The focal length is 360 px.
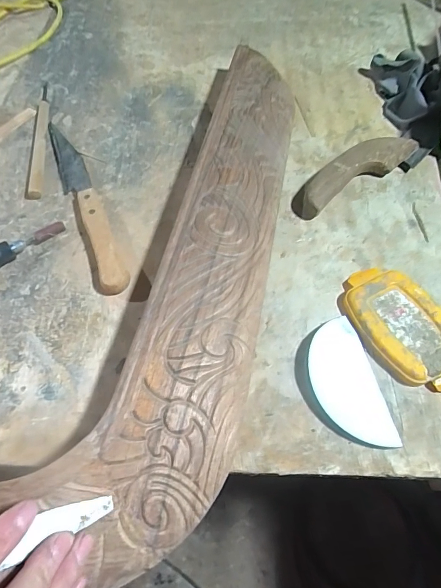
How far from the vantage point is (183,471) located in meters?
0.256

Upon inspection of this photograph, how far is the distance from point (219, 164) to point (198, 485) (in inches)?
12.55

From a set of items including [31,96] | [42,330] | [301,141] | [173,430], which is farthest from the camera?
[31,96]

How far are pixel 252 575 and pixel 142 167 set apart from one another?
1.028m

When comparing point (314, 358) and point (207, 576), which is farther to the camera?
point (207, 576)

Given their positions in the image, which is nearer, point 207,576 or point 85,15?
point 85,15

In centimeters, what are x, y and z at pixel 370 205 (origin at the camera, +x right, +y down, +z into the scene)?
(17.8, -10.5, 42.5)

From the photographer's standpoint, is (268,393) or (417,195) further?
(417,195)

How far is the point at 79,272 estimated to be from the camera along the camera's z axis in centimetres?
38.2

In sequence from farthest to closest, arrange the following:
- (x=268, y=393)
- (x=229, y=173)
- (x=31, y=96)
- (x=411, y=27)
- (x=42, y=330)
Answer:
(x=411, y=27) > (x=31, y=96) > (x=229, y=173) > (x=42, y=330) > (x=268, y=393)

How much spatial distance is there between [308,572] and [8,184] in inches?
43.14

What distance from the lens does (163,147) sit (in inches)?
18.94

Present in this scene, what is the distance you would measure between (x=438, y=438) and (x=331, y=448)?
0.293 feet

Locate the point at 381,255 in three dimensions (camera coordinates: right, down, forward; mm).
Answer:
(176, -42, 390)

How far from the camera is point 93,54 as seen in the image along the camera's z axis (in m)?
0.612

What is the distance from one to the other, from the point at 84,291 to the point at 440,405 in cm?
34.8

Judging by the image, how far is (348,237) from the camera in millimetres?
401

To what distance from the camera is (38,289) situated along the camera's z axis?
372 millimetres

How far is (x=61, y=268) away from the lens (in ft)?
1.259

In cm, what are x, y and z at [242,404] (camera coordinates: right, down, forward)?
(1.8, 9.0, 29.3)

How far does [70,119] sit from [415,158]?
18.60 inches

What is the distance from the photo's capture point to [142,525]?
239mm

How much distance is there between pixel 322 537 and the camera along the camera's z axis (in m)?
0.951
